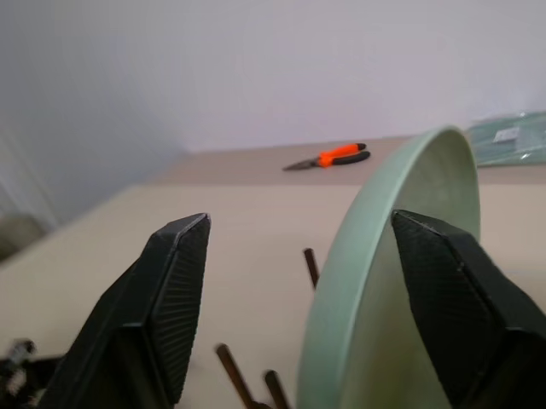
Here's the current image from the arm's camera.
depth of the spot at pixel [90, 56]
In centimeters, please. Leave out the unit. Answer: 86
Tell me if the spot at pixel [134, 273] is beyond 4.5cm from the camera. Yes or no? Answer: yes
The spot at pixel [157, 341] is how far from the camera (centimeters)? Leave out the unit. Answer: 6
What's the z-distance of the spot at pixel [325, 365] from the camera (centimeters)? Leave out the unit. Answer: 9
Where along the depth axis is the spot at pixel [357, 250], counting from the camera (centimeters)? Leave out the unit. Answer: 10
